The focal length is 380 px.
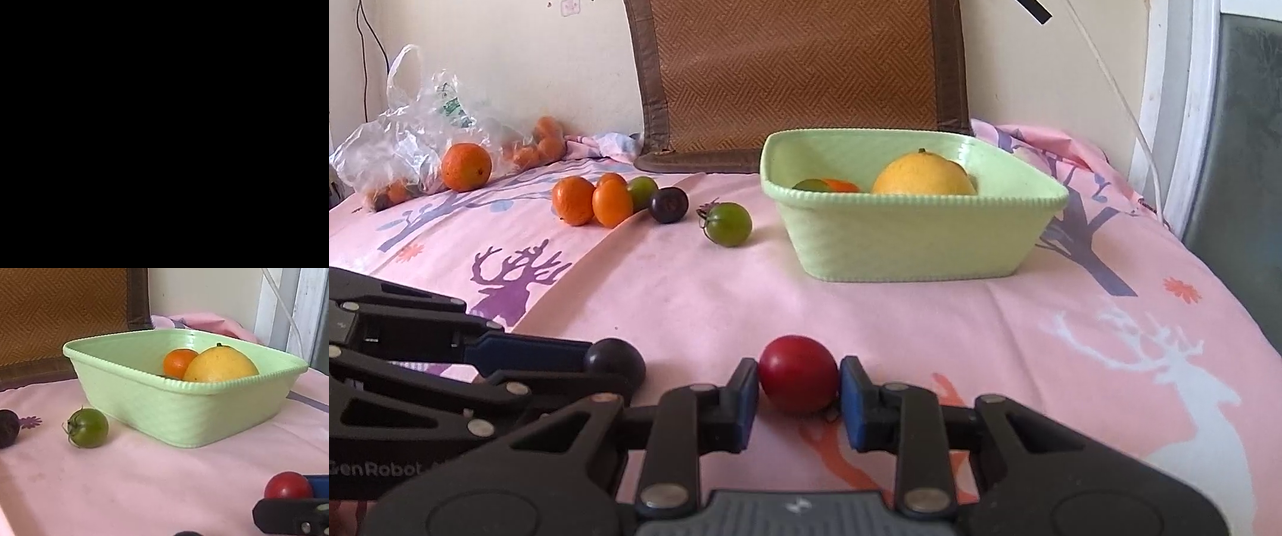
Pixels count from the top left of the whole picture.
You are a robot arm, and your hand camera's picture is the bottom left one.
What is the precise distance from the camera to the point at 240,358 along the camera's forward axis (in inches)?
11.88

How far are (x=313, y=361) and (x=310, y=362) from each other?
12mm

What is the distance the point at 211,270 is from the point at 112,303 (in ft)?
0.646

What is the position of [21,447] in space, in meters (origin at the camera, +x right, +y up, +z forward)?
(-0.103, -0.030, 0.259)

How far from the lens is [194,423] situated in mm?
258

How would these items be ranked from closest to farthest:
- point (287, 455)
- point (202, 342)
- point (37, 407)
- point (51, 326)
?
point (287, 455)
point (37, 407)
point (202, 342)
point (51, 326)

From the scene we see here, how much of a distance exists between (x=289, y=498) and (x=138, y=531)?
0.079 metres

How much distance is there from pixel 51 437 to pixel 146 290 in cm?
33.1

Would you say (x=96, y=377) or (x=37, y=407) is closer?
(x=96, y=377)

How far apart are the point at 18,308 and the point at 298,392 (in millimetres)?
357

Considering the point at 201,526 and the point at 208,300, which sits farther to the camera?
the point at 208,300

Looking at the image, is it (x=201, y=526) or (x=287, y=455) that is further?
(x=287, y=455)

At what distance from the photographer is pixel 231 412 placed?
0.272 m

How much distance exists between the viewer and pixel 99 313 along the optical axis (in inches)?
20.35

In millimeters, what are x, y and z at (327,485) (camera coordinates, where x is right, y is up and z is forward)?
(90, -44, 192)

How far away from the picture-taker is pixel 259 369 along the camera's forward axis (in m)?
0.377

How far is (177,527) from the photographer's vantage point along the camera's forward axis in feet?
0.627

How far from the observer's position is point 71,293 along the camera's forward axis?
482 mm

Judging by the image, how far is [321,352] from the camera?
2.049 feet

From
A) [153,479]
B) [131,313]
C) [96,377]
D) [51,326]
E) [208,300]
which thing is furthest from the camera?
[208,300]

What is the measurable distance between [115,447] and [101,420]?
0.070ft

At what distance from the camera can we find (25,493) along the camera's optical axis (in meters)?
0.209

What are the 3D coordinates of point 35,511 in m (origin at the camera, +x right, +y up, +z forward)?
(-0.072, -0.057, 0.194)
